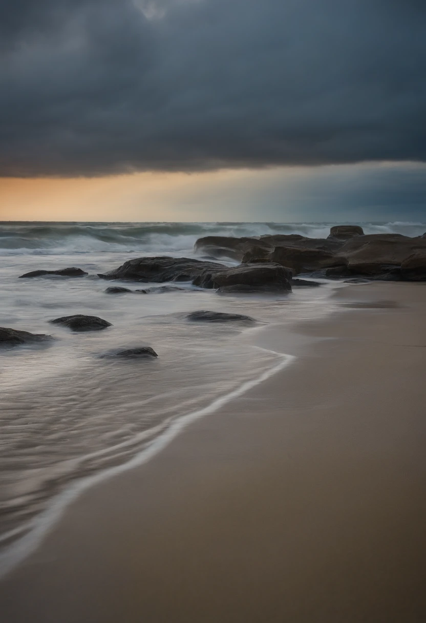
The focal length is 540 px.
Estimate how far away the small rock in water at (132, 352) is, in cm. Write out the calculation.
Opposite edges: (100, 356), (157, 355)
Actual span: about 38.5 cm
Span in pixels = sqrt((157 - 100)^2 + (356 - 355)^2) = 57 px
Distance from the camera = focal length * actual span / span in pixels = 540 * 38.5 / 57 = 364.7 cm
